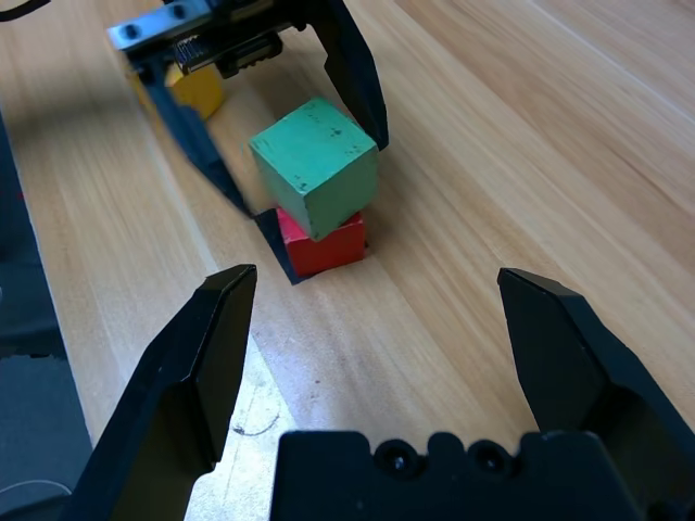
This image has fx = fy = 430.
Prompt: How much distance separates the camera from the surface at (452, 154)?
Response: around 27.6 centimetres

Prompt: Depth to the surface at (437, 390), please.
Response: around 20.8 centimetres

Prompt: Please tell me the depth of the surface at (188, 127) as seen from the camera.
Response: around 18.8 centimetres

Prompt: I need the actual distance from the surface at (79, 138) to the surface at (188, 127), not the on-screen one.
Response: around 16.5 centimetres

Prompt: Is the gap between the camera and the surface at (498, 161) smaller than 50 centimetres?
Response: yes

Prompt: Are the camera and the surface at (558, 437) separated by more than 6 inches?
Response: no

